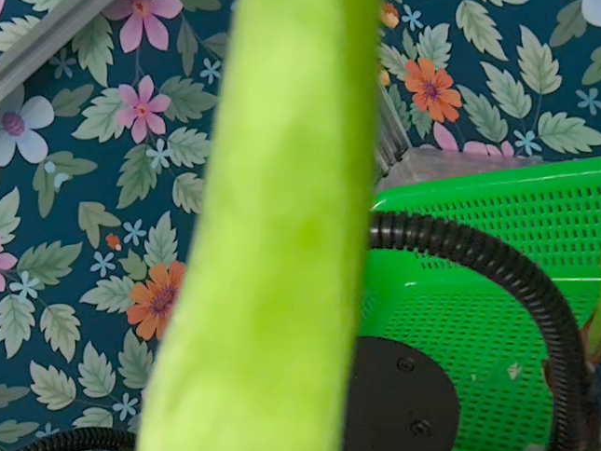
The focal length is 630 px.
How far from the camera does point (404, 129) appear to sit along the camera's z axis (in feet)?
2.970

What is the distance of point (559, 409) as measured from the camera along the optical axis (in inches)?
8.29

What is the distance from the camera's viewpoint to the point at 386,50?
819mm

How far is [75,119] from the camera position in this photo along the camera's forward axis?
69.8 centimetres

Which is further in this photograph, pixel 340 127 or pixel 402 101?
pixel 402 101

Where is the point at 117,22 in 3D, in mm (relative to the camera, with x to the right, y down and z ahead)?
(-205, -206, 706)

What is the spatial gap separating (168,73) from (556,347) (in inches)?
24.68

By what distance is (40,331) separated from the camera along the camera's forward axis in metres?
0.713

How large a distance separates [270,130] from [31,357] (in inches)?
29.33

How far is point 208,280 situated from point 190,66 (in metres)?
0.733

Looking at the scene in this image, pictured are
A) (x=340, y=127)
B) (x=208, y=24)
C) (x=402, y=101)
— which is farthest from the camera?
(x=402, y=101)

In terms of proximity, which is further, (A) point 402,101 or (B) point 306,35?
(A) point 402,101

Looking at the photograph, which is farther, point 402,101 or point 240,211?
point 402,101

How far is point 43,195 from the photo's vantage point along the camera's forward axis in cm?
69.2

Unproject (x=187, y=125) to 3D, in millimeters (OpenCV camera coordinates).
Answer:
(-140, -111, 774)

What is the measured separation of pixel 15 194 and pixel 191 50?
0.258m

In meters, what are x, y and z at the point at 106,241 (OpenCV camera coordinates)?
(-0.236, 0.019, 0.742)

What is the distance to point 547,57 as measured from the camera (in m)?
0.658

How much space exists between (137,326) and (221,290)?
2.486ft

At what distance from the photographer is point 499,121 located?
0.761 m

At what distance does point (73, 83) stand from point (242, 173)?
690 millimetres

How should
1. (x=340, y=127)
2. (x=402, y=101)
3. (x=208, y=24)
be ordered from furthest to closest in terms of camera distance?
(x=402, y=101), (x=208, y=24), (x=340, y=127)

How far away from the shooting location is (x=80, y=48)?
2.256 ft
